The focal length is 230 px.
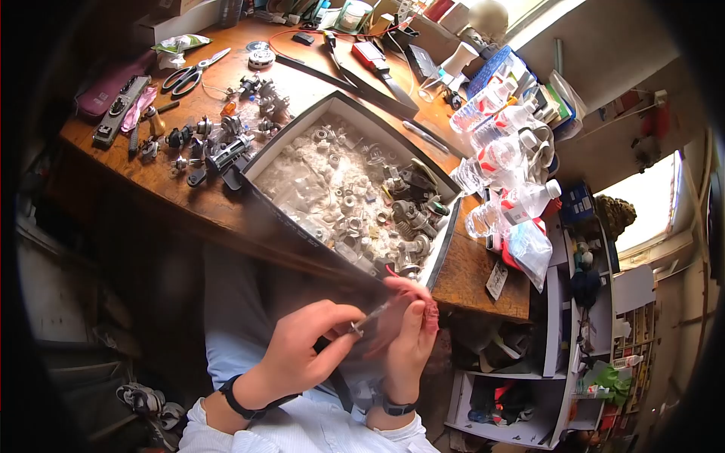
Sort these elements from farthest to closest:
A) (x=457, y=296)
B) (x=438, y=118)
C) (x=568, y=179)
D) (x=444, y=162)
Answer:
(x=568, y=179)
(x=438, y=118)
(x=444, y=162)
(x=457, y=296)

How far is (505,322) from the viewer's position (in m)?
1.149

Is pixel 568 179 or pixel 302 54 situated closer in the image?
pixel 302 54

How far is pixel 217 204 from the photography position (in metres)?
0.282

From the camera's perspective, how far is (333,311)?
0.678 feet

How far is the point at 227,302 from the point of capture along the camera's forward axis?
43.0 cm

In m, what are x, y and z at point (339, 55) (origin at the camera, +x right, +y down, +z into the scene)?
(-0.086, -0.461, 0.499)

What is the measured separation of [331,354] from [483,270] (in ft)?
1.337

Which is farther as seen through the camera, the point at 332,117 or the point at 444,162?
the point at 444,162

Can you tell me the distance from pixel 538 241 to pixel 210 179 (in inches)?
29.00

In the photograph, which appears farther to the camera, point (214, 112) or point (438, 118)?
point (438, 118)

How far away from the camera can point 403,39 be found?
56.6cm

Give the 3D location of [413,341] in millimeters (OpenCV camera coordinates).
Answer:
(44, 120, 222)

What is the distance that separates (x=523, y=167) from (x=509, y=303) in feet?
1.364

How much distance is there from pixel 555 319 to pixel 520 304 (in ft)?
2.156

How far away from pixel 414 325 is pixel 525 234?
43.6 centimetres

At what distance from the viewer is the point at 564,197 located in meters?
0.910

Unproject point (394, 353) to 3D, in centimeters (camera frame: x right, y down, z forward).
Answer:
(2.4, 13.6, 22.3)

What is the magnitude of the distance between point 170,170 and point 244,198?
0.144 metres

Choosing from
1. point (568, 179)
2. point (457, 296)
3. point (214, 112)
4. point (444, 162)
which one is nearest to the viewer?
point (214, 112)

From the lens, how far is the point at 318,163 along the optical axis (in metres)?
0.370

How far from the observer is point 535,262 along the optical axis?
1.616 feet

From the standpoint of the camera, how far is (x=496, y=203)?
0.463m
